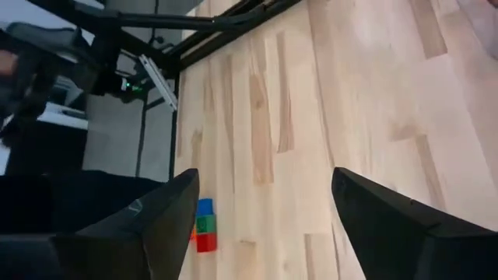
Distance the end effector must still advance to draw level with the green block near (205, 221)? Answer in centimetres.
Something like 29.1 centimetres.

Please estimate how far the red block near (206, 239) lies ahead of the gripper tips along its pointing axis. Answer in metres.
0.268 metres forward.

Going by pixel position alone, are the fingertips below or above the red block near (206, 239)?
The fingertips appear above the red block near (206, 239) in the 2D image.

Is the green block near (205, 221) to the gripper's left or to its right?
From what I can see, left.

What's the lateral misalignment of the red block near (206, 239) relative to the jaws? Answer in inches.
3.4 inches left or so.

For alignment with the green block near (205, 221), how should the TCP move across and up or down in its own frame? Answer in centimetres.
You'd move 9.0 centimetres left and 25.5 centimetres down.

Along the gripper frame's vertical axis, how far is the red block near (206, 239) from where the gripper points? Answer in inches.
It's 10.9 inches down in the gripper's frame.

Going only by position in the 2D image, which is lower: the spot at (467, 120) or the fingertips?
The fingertips are lower in the 2D image.

